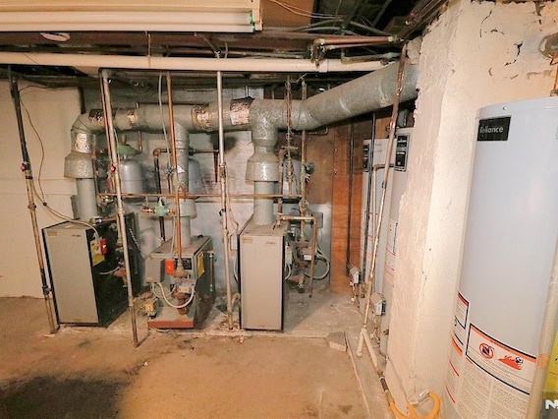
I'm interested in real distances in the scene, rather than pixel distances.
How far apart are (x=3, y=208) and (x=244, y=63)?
3.06m

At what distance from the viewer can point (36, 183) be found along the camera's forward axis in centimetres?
290

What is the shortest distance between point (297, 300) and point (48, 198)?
2.84m

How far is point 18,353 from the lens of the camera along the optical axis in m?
2.26

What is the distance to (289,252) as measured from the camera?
2625 millimetres

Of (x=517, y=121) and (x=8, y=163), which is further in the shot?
(x=8, y=163)

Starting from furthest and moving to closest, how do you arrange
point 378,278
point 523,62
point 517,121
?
1. point 378,278
2. point 523,62
3. point 517,121

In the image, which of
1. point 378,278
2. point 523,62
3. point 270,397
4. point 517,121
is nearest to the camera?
point 517,121

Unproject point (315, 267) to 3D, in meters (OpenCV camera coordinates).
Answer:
(0.44, 0.68, 3.15)

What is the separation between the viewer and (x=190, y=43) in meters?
1.84

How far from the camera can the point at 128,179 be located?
2.50 meters

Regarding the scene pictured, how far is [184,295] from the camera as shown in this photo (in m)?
2.32

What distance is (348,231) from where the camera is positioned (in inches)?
121

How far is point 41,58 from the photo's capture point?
6.27 feet

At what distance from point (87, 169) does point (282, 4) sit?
217 centimetres

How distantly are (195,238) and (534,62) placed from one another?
272cm

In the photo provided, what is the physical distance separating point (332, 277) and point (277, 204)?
44.1 inches

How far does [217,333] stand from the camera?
7.89 ft

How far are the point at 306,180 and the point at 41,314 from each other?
300 cm

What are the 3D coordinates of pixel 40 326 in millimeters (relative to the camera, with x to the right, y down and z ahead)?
(-2224, 1093, 2604)

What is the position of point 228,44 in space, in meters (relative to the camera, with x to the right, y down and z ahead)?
(-0.35, -1.15, 1.89)

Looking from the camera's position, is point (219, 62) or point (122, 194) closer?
point (219, 62)

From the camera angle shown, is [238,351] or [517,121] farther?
[238,351]
